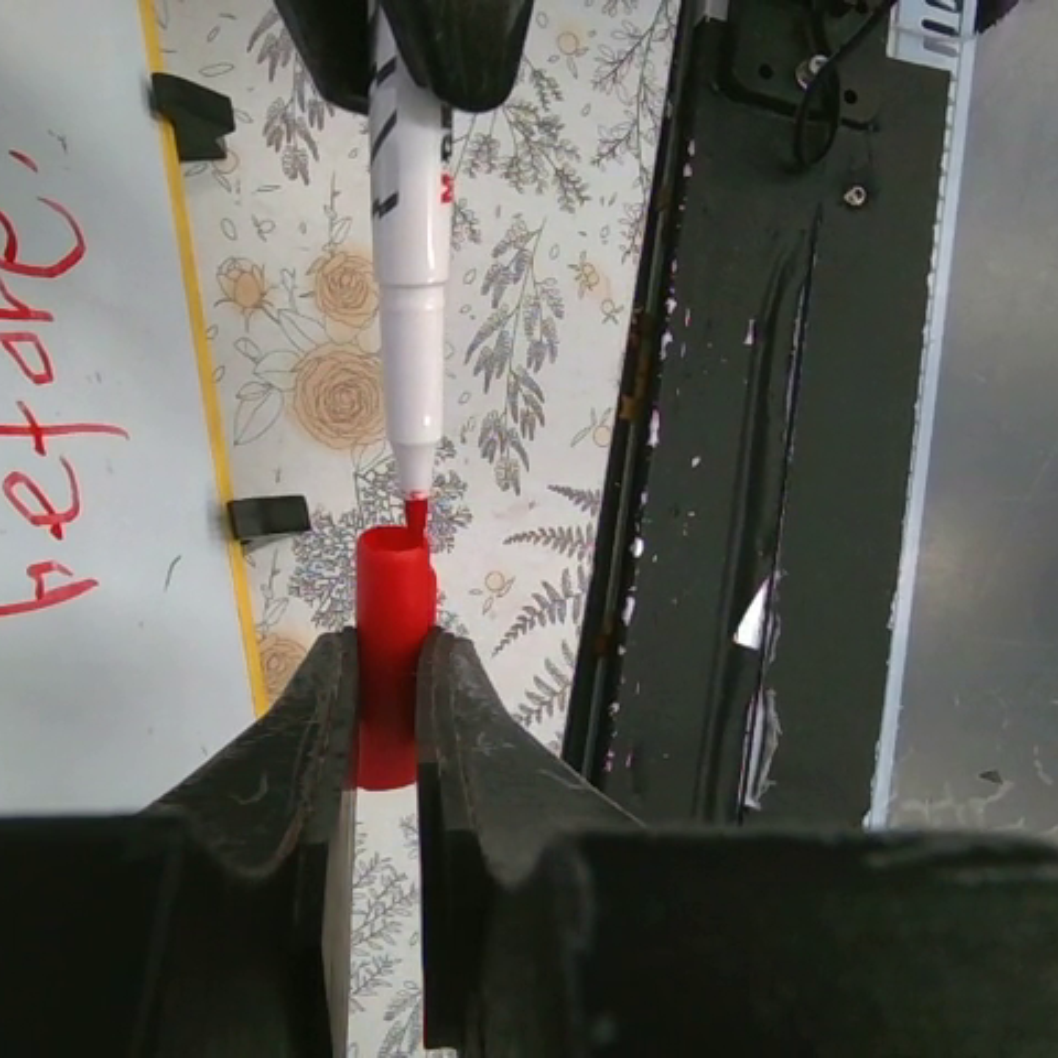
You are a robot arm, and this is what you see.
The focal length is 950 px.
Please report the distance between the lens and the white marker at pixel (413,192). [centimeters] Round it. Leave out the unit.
11
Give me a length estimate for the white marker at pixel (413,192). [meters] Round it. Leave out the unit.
0.05
